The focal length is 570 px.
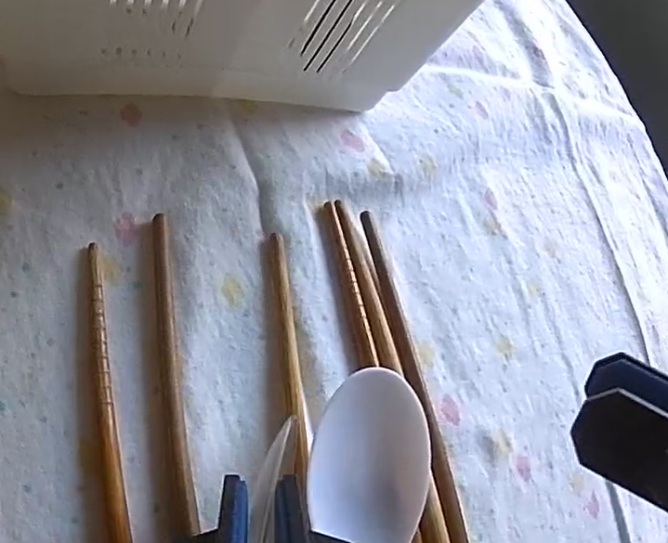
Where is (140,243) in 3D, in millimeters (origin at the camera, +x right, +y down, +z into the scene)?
(-52, -8, 149)

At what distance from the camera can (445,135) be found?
222 mm

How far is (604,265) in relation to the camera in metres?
0.249

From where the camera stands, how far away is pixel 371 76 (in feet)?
0.610

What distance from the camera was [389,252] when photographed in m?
0.189

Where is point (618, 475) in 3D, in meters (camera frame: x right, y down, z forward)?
(0.063, 0.041, 0.107)

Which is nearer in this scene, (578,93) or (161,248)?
(161,248)

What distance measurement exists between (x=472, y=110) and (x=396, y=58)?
72mm

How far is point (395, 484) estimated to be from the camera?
143mm

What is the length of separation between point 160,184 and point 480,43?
0.191m

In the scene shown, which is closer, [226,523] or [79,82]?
[226,523]

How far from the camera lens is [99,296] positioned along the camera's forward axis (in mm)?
137

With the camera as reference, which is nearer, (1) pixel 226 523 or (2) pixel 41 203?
(1) pixel 226 523

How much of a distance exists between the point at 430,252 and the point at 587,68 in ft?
0.732

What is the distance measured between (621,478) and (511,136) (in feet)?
0.578

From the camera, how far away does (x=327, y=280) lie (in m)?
0.172

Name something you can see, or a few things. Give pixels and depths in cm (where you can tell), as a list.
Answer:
- white spoon (374, 460): 14.2 cm
- clear spoon (278, 452)

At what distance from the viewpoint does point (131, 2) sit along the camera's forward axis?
12.9cm
